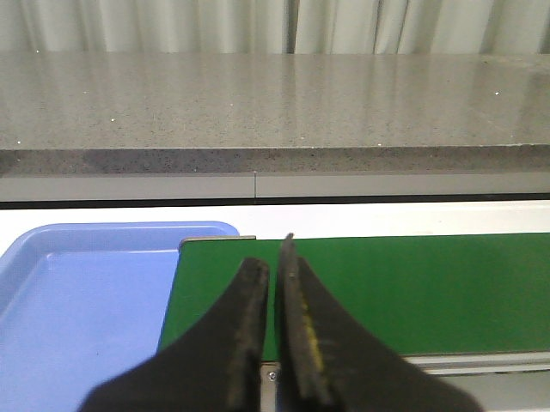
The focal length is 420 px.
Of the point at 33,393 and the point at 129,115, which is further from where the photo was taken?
the point at 129,115

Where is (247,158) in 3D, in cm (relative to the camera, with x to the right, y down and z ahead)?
(-4.1, -4.0, 59.5)

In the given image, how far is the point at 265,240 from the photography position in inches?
17.28

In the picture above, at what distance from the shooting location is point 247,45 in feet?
3.764

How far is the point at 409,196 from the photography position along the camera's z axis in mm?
641

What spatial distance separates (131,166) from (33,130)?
0.576 feet

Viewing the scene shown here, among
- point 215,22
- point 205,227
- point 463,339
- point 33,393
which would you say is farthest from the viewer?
point 215,22

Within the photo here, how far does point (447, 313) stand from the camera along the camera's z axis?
0.350 metres

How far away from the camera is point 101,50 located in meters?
1.171

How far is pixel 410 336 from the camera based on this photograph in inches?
13.01

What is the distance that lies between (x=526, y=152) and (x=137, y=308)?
0.553 meters

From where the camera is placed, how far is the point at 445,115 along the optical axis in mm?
709

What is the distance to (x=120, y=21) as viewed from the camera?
3.664ft

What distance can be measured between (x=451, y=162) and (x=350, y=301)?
0.334 m

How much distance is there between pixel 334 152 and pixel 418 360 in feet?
1.086

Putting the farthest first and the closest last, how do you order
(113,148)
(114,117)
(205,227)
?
(114,117) → (113,148) → (205,227)

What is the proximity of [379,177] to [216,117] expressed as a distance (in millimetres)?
284

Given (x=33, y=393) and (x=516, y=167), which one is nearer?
(x=33, y=393)

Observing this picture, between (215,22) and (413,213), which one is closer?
(413,213)

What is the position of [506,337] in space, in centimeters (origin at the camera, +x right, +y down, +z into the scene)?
(17.9, 11.7, 32.9)

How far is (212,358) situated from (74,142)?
60.3 cm

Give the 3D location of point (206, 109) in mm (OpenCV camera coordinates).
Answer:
(-121, -136, 740)

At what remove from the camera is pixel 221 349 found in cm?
7.1
